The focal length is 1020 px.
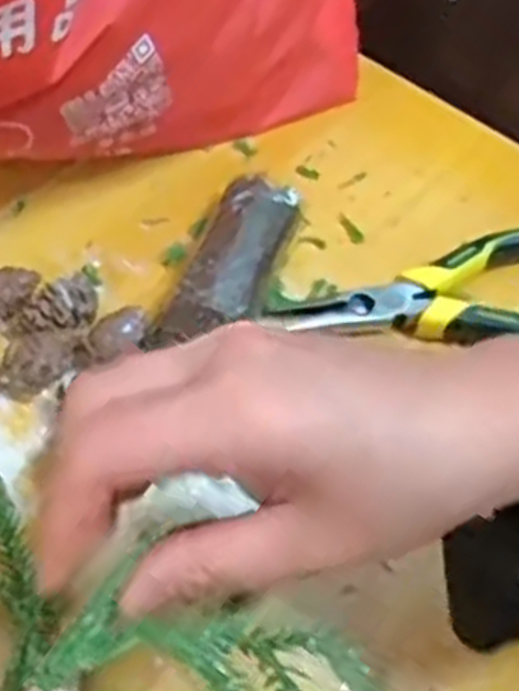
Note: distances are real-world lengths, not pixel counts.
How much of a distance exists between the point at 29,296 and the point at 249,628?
20.3cm

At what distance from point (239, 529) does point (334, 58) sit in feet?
1.119

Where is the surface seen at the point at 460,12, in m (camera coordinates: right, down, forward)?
(0.177, -0.294, 0.884)

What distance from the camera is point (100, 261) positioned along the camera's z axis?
46.2 centimetres

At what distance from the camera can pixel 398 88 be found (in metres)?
0.562

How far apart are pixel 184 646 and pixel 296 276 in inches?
9.06

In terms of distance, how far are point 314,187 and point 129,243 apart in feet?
0.332

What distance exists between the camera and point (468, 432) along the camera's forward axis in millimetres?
269

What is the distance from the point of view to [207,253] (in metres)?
0.440

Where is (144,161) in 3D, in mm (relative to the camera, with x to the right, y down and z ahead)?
(-58, -93, 504)

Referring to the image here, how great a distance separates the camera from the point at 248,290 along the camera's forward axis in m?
0.427

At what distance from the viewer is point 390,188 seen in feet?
1.693

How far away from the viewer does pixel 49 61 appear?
352 mm

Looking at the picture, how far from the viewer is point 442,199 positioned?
51.7 centimetres

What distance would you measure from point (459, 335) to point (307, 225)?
0.094 meters

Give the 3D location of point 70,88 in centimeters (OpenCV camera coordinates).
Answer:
(-7.3, -10.0, 38.7)

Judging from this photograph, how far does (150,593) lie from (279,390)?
6.2 cm

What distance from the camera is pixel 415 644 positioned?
367mm
